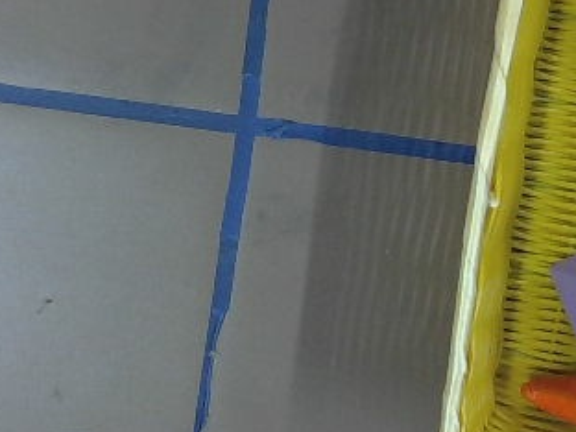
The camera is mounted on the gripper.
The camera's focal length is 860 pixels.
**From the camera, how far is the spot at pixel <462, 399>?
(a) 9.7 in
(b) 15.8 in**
b

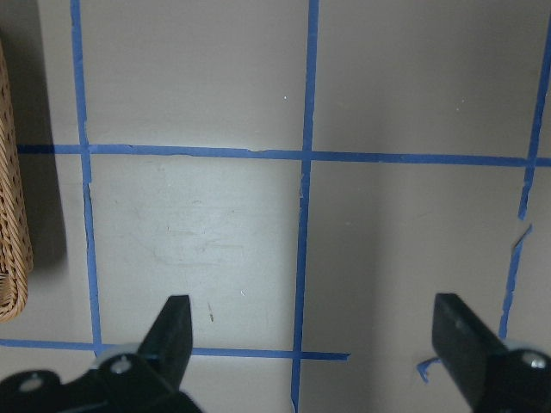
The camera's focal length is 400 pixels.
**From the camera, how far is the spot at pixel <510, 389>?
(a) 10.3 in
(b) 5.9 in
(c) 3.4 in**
c

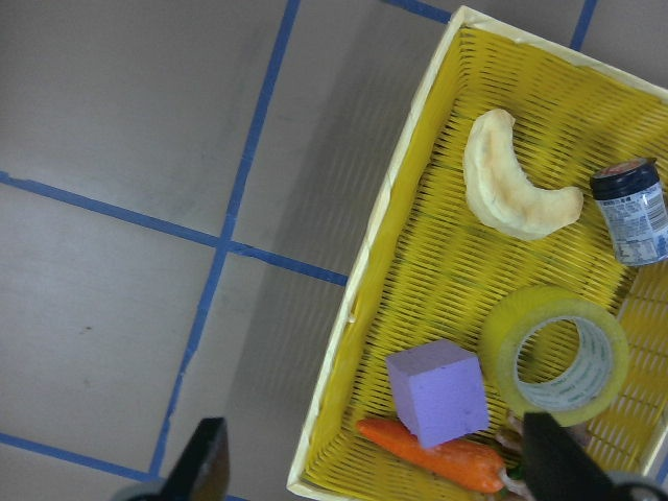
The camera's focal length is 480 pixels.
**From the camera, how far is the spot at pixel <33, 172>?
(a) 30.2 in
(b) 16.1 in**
b

